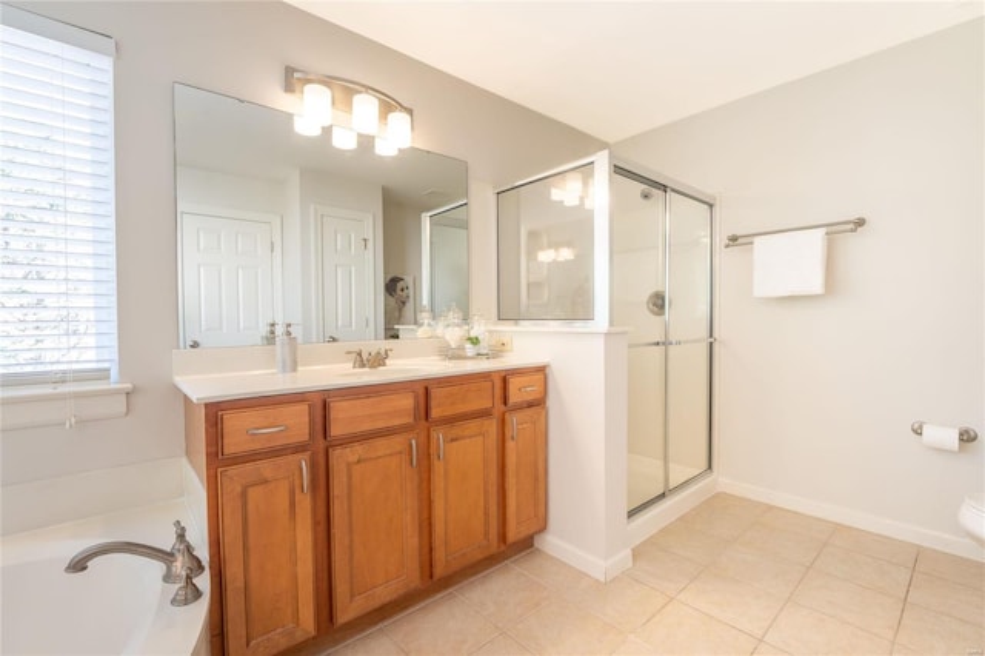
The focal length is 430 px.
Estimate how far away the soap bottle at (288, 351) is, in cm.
172.0
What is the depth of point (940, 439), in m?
2.000
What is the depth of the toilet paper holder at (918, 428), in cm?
196.7
